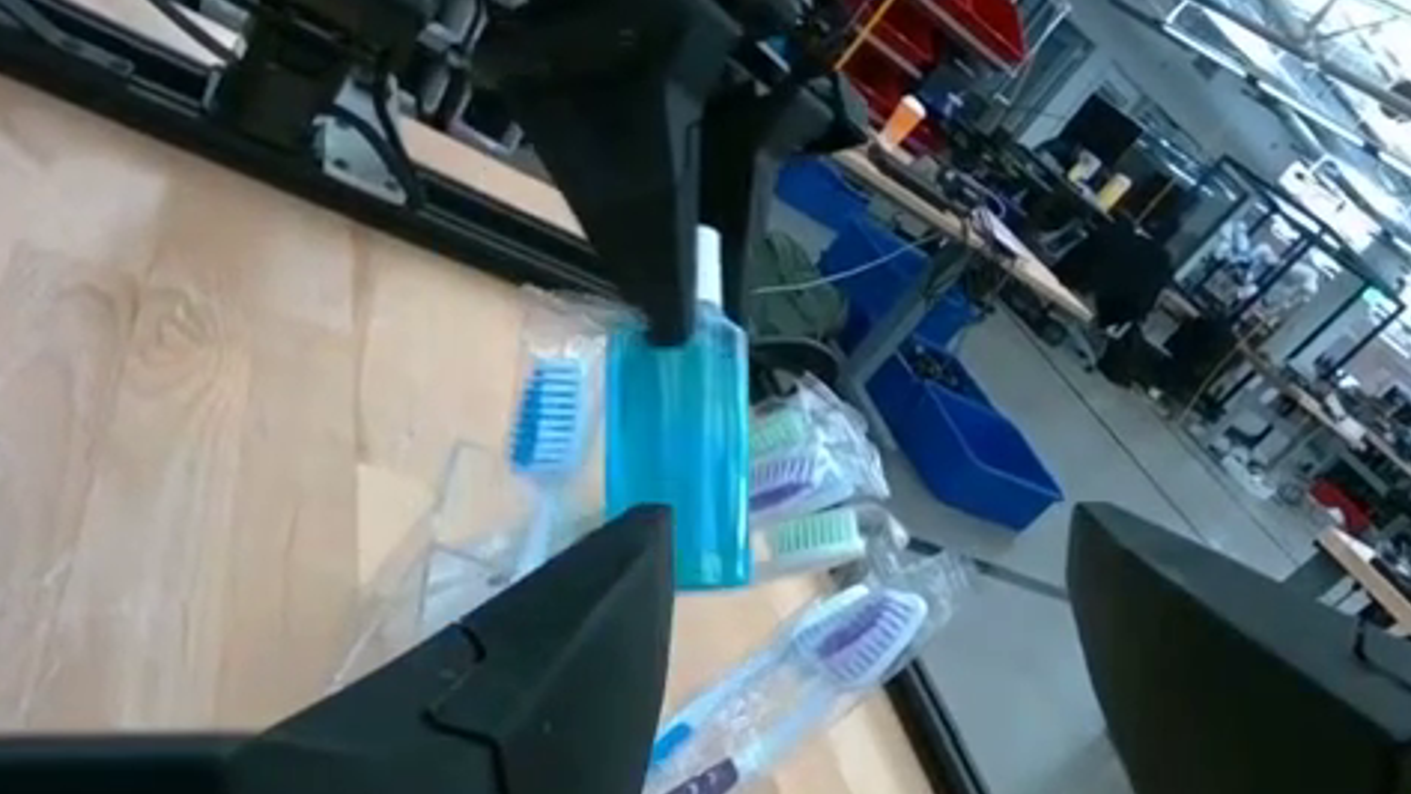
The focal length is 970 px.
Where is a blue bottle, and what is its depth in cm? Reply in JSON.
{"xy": [675, 386], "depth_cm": 23.4}
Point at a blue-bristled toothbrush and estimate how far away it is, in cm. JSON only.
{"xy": [854, 640], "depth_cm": 28.1}
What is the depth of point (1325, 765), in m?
0.064
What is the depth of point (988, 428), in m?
3.412
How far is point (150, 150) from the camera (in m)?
0.500
